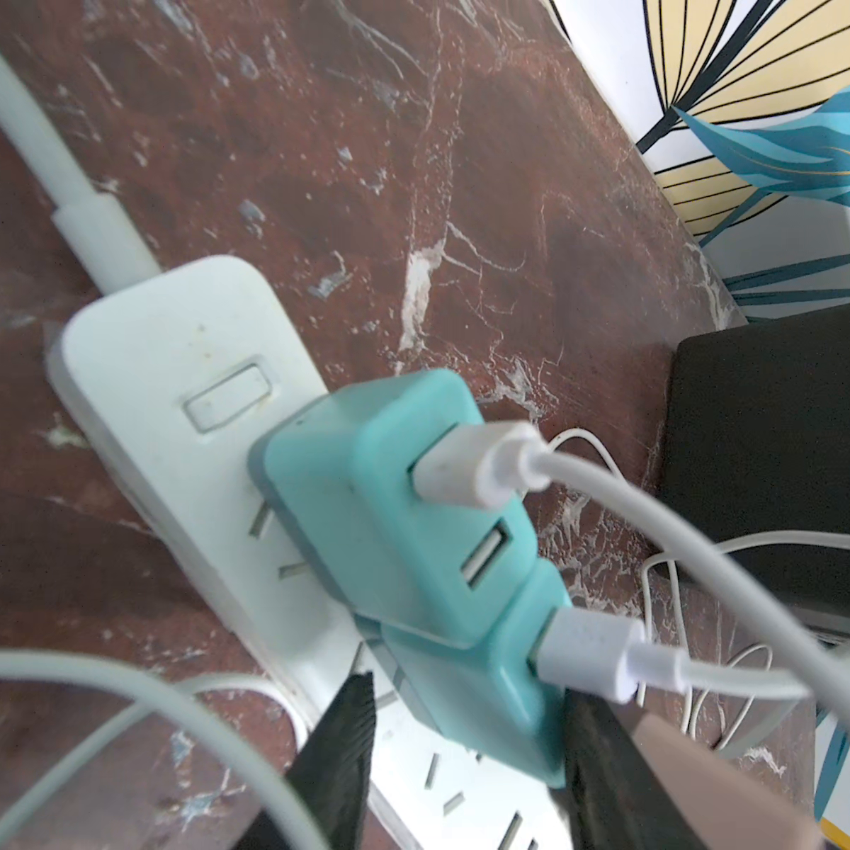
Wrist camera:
Q: Is the fingertip distance to the white power strip at column 167, row 367 shorter than 200 mm?
A. No
B. Yes
A: B
